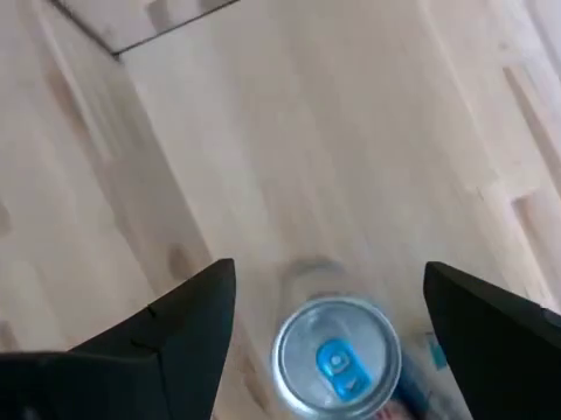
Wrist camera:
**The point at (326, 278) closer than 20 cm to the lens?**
no

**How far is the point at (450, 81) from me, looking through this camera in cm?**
32.5 cm

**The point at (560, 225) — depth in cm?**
32.0 cm

